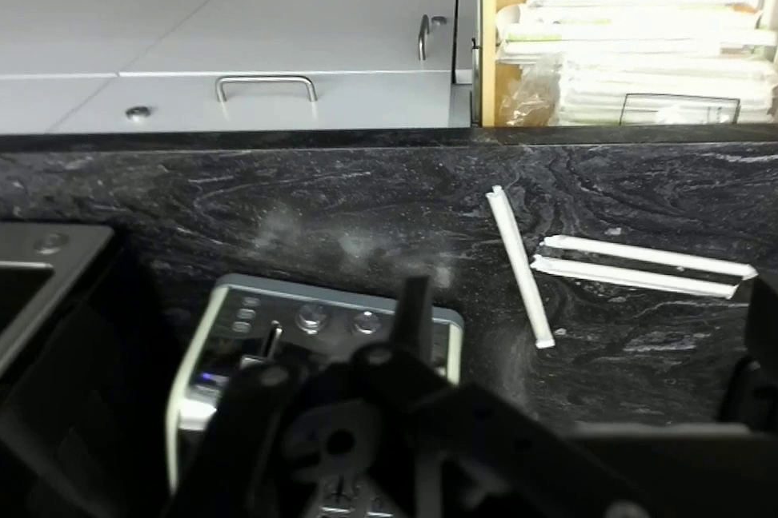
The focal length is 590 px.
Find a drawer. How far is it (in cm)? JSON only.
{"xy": [363, 101], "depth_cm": 67.0}
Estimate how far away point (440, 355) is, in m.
0.628
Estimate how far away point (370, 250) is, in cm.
63.3
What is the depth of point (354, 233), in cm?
61.8
